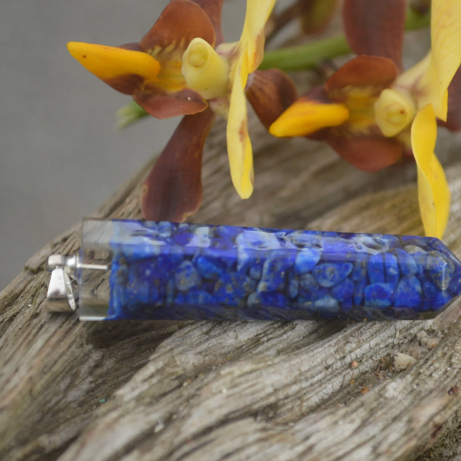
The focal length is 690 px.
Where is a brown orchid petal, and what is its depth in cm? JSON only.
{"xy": [178, 172], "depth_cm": 11.1}
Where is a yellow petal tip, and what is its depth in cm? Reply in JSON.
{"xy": [113, 61], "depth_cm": 10.1}
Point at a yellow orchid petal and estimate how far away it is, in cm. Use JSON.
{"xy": [430, 175], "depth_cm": 10.3}
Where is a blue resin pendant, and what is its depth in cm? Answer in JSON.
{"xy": [255, 274], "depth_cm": 10.1}
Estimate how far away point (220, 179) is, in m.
0.13
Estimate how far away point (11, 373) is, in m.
0.10
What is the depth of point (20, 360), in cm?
10.0
